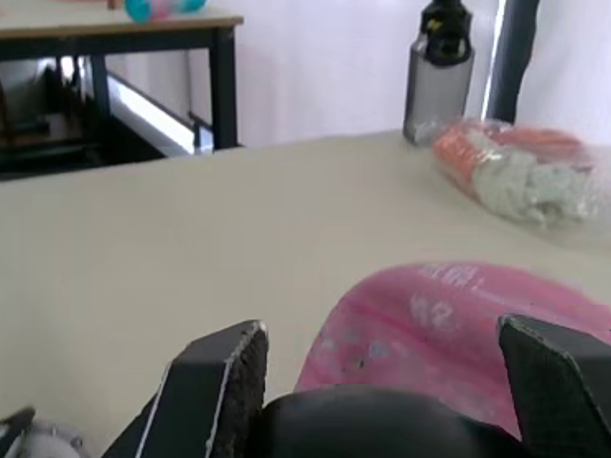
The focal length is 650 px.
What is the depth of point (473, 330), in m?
0.298
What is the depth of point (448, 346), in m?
0.309
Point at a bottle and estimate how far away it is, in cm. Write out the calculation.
Pixel: (442, 53)
Endpoints: (411, 62), (471, 68)
Span in pixels = √((471 - 411)² + (68 - 62)²) = 60 px
True span ≈ 8.3 cm
Depth = focal length × true span / span in pixels = 650 × 8.3 / 60 = 89.9 cm
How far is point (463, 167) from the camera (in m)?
0.746
